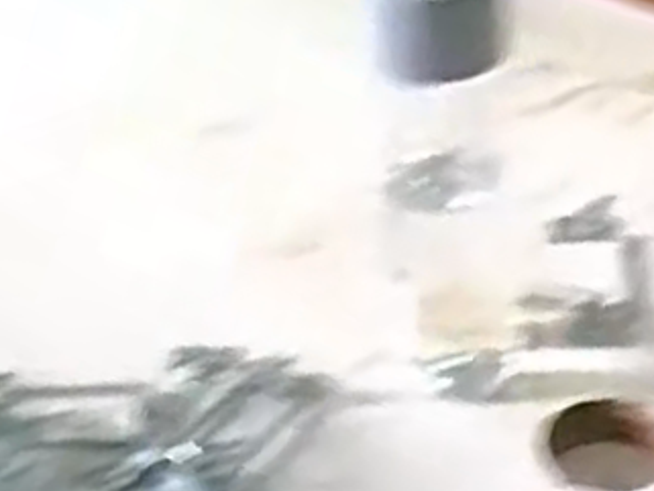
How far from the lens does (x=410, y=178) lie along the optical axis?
0.61 meters

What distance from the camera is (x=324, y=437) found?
62.5 centimetres

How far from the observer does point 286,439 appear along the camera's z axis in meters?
0.62

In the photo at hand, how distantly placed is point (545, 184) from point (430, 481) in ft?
0.77

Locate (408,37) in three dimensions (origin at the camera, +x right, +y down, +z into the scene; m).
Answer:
(0.030, -0.075, 0.530)

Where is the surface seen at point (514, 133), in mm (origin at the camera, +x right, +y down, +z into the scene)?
(103, -62, 793)

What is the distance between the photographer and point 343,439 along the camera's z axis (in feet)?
2.04

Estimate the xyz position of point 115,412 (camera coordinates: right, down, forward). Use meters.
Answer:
(-0.094, 0.075, 0.652)

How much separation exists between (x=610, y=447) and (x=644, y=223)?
0.548 feet

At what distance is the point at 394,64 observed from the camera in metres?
0.53

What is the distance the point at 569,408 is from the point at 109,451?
0.20 m

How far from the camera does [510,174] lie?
776mm

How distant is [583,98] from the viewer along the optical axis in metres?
0.81

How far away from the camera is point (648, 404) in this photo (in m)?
0.62

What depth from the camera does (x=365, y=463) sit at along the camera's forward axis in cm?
61.1

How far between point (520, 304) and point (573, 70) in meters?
0.22
